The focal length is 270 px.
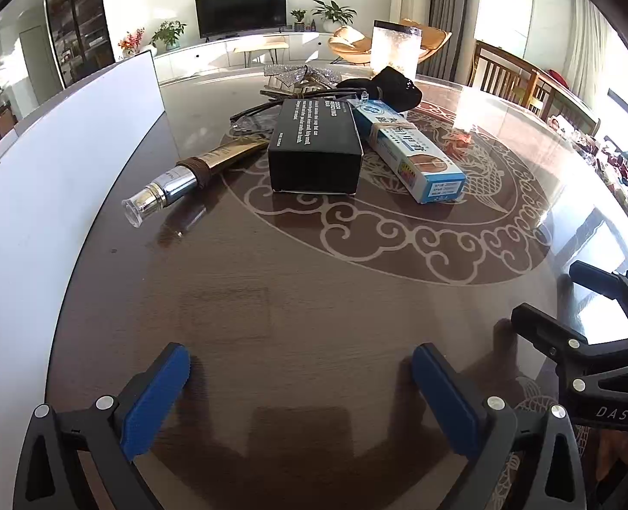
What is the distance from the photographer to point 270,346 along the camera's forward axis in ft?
0.377

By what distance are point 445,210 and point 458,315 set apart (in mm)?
85

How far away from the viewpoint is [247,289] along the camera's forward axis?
0.132m

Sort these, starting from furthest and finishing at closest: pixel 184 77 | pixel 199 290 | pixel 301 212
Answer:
pixel 184 77, pixel 301 212, pixel 199 290

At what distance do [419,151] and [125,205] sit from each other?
0.210 metres

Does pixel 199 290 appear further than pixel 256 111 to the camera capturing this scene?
No

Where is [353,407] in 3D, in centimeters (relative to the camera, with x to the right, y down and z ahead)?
(1.8, 6.5, 9.9)

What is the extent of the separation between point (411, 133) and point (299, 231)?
13.9 centimetres

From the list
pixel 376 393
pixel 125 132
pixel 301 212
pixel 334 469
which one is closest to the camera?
pixel 334 469

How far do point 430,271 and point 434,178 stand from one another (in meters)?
0.066

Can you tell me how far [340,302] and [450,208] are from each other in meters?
0.119

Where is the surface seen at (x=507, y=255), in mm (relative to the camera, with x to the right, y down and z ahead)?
(141, -2, 156)

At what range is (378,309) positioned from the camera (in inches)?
5.06

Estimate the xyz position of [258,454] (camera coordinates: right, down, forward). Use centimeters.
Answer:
(-2.2, 8.2, 8.5)

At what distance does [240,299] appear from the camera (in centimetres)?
12.9

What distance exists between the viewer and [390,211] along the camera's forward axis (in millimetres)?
173

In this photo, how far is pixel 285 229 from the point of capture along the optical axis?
15.8 cm

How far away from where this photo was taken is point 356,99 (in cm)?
23.4

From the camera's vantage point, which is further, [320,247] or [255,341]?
[320,247]

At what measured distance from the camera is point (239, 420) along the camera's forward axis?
0.093m

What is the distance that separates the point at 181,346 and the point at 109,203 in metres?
0.164

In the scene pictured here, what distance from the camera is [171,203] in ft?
0.518

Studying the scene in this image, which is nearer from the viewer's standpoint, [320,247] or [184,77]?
[320,247]
